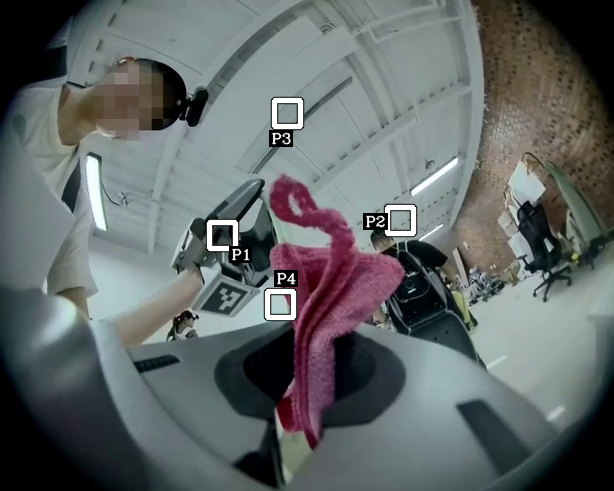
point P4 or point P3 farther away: point P4
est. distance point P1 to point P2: 4.62 m
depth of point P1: 0.17 m
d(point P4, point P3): 4.08 m
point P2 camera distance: 3.81 m
